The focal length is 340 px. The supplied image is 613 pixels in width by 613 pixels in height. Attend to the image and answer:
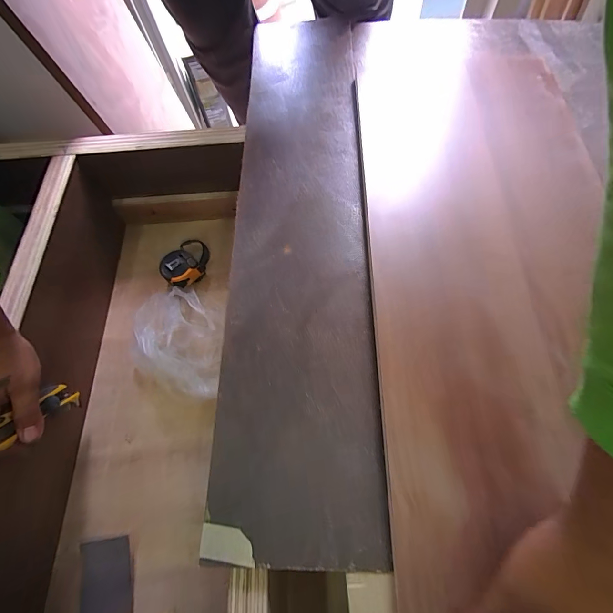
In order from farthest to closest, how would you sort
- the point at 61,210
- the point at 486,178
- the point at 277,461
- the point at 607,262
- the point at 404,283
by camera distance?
the point at 61,210 > the point at 486,178 > the point at 404,283 > the point at 277,461 > the point at 607,262

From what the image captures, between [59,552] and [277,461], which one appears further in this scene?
[59,552]

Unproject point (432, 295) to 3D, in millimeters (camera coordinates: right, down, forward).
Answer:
(130, -11, 346)

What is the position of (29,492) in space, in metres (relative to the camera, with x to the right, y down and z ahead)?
(-0.322, 0.215, 0.389)

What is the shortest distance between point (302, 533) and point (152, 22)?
3.488 ft

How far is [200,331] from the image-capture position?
0.519 meters

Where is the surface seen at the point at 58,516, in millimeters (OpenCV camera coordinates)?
(-322, 272, 434)

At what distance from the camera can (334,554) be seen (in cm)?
28.2

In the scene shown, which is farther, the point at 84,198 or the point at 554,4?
the point at 554,4

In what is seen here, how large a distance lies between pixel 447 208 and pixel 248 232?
23.5 cm

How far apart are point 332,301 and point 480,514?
22.9 cm

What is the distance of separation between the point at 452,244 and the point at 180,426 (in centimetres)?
43.7

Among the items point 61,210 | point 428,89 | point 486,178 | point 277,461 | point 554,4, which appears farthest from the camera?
point 428,89

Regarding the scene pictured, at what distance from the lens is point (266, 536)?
0.952 feet

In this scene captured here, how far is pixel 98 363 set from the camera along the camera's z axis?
0.526 m

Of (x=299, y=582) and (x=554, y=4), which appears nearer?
(x=299, y=582)

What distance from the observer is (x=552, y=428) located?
28.8 centimetres

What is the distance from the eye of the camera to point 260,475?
0.310 metres

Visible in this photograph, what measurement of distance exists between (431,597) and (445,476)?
0.274 ft

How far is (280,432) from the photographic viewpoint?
0.324 meters

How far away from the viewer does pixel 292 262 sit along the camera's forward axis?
1.296 ft

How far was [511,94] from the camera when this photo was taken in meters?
0.459

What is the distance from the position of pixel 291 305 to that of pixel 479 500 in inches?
9.63
